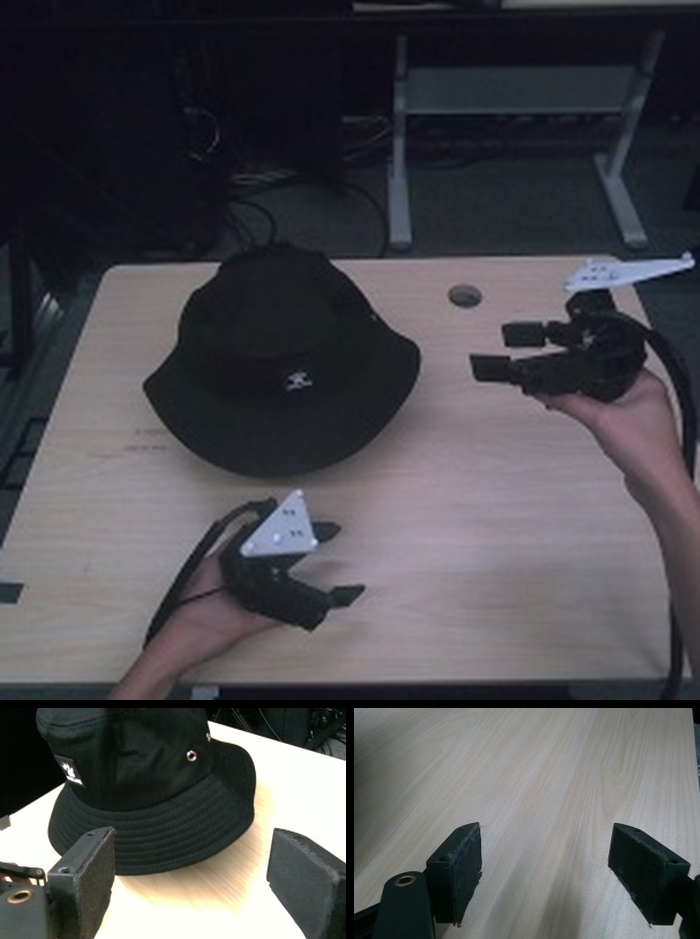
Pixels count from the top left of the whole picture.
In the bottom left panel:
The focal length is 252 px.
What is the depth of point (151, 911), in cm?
31.4
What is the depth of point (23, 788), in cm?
112.3
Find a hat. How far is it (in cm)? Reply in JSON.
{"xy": [154, 795], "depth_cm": 23.2}
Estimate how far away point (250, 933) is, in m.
0.27
